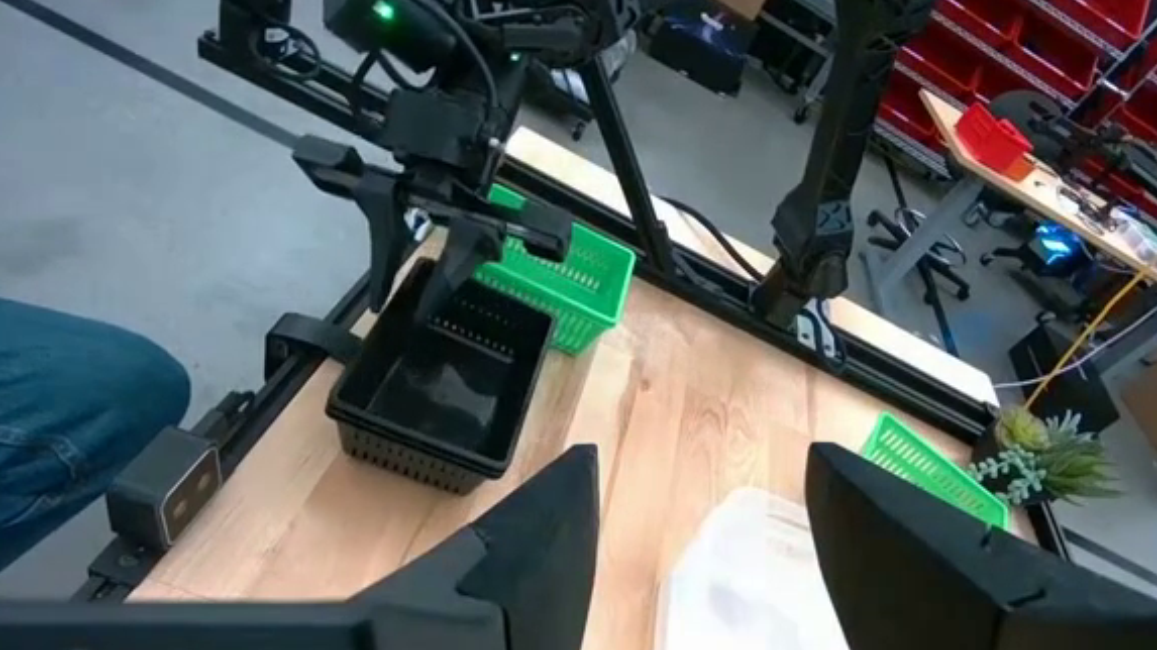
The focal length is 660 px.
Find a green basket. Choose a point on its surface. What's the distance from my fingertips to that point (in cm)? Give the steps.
Where the fingertips would meet: at (700, 467), depth ~ 10.9 cm
Green basket: at (899, 451), depth ~ 63.4 cm
Forward = object depth - fingertip depth = 63.4 - 10.9 = 52.5 cm
Right of the fingertips ~ 24.5 cm
Down from the fingertips ~ 7.4 cm
Straight-line distance = sqrt(forward**2 + right**2 + down**2) = sqrt(52.5**2 + 24.5**2 + 7.4**2) = 58.4 cm
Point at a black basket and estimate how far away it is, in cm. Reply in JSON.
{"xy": [427, 404], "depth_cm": 46.7}
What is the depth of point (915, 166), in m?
3.923
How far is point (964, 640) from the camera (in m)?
0.063
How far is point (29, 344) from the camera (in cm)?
55.6
